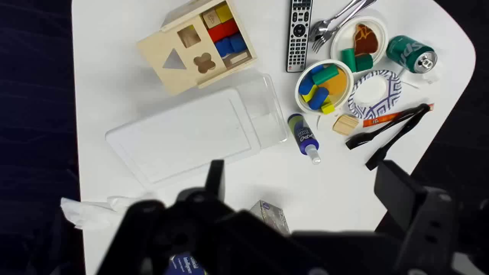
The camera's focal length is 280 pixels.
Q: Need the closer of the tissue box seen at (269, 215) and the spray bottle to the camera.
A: the spray bottle
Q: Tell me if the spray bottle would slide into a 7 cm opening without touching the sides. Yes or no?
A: yes
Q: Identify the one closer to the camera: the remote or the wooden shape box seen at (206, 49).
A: the wooden shape box
